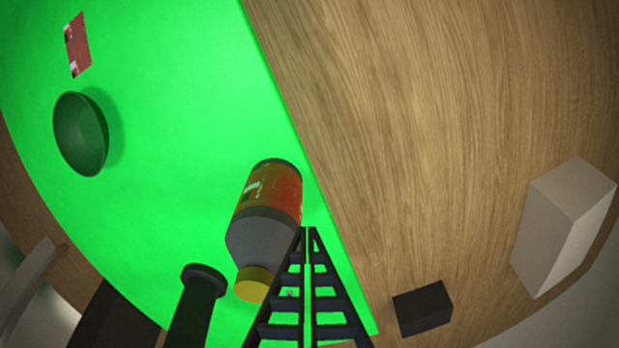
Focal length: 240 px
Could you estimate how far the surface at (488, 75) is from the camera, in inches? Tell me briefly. The depth of the surface at (488, 75) is 30.9 in.
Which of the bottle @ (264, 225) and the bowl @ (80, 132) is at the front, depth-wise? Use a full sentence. Of the two, the bottle @ (264, 225) and the bowl @ (80, 132), the one nearest the camera is the bottle.
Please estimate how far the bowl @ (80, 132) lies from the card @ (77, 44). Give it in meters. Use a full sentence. The segment joining the bowl @ (80, 132) and the card @ (77, 44) has a length of 0.132 m.
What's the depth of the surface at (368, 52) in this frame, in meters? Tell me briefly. The surface at (368, 52) is at a depth of 0.774 m.
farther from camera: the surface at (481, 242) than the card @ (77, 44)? Yep.
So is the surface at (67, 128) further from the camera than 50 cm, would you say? Nope.
